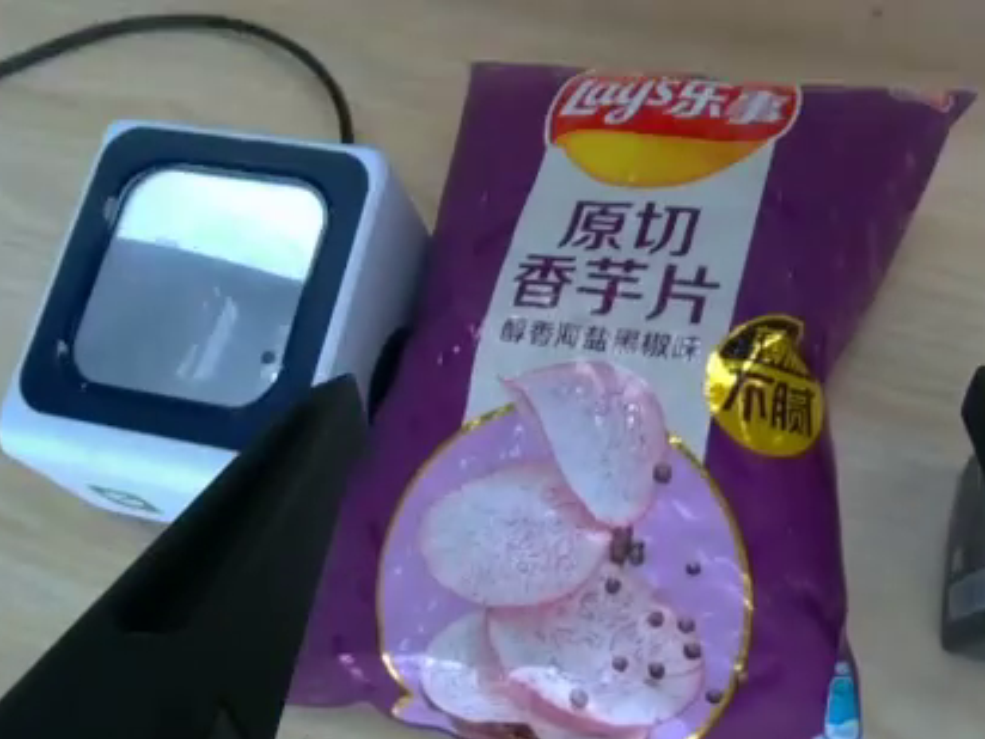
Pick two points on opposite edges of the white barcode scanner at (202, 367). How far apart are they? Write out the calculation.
Real size ≈ 12.6 cm
Opposite edges: (145, 518), (290, 138)
Size in the image = √((290 − 145)² + (518 − 138)²) = 407 px
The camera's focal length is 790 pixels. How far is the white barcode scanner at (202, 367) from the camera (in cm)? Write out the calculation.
Distance = focal length × real size / size in the image = 790 × 12.6 / 407 = 24.5 cm
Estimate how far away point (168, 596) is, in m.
0.082
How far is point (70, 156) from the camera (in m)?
0.329
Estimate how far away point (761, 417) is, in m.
0.189
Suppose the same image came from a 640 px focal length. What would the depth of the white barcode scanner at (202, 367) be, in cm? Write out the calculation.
Distance = focal length × real size / size in the image = 640 × 12.6 / 407 = 19.8 cm
